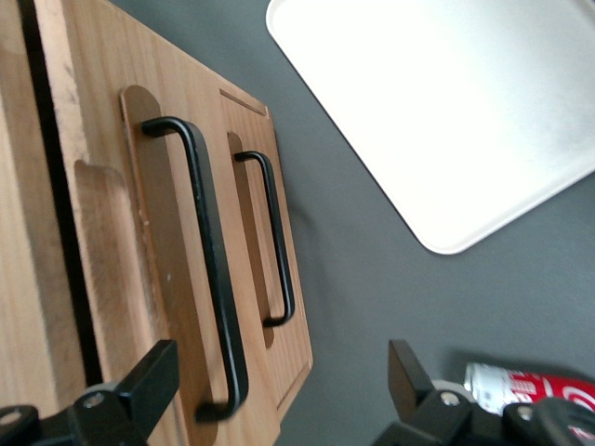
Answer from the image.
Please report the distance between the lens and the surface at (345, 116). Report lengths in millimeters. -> about 437 millimeters
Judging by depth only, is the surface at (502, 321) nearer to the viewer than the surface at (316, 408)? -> yep
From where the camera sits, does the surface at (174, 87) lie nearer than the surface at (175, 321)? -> nope
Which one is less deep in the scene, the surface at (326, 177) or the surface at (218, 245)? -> the surface at (218, 245)
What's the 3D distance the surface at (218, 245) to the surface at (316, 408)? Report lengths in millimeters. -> about 371 millimeters
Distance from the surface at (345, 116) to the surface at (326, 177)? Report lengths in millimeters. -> about 77 millimeters
